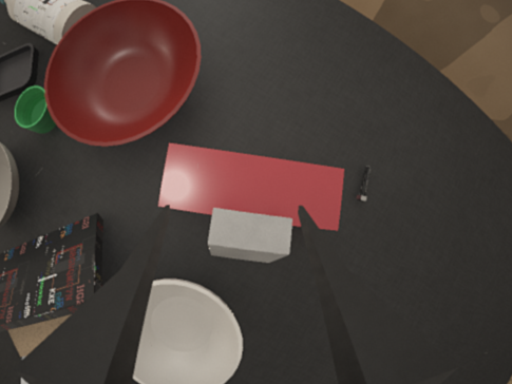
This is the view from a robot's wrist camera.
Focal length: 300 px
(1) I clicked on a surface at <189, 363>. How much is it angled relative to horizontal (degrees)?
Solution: 49 degrees
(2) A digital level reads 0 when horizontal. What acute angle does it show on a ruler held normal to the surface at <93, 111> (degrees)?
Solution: 52 degrees
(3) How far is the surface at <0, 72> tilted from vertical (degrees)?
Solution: 88 degrees
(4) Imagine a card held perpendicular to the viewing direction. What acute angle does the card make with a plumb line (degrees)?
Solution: 83 degrees
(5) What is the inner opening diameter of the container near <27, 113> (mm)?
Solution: 40 millimetres
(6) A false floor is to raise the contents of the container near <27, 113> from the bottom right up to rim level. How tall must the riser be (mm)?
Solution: 27 millimetres
